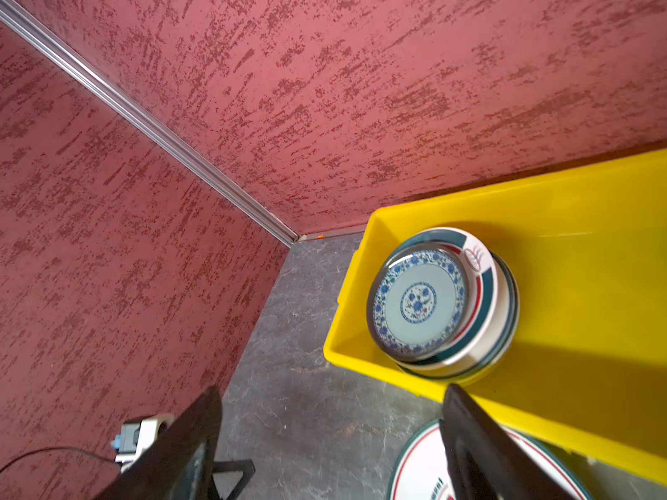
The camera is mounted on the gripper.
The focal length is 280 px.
How far from the camera would you say pixel (412, 458) is (centimeters)? Digits only.
33.1
What's the range from the camera to pixel (343, 25) (centimeters)? Digits only.
32.7
Which is closer to the camera if you compare pixel (276, 168) and pixel (224, 368)?
pixel (276, 168)
How far is pixel (412, 458) from pixel (546, 285) (centimeters)? Digits only.
24.8
Pixel (204, 149) and pixel (224, 368): distance (centimeters)? Digits only.
53.1
Please report the distance between the lens and pixel (655, 428). I need it in centimeters. Digits only.
23.7
What's the range from the camera to pixel (204, 149) (centimeters)? Digits only.
67.8
What is the distance between the camera and pixel (546, 285) (centimeters)? Digits only.
34.1
